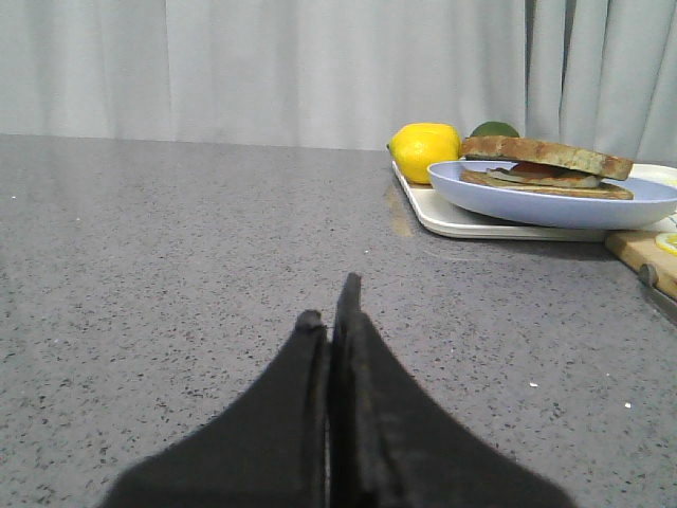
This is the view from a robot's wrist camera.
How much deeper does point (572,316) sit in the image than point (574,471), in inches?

5

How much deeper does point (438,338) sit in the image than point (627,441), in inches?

3

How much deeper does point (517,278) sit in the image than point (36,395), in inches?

5

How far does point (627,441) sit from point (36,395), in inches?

11

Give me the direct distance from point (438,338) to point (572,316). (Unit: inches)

4

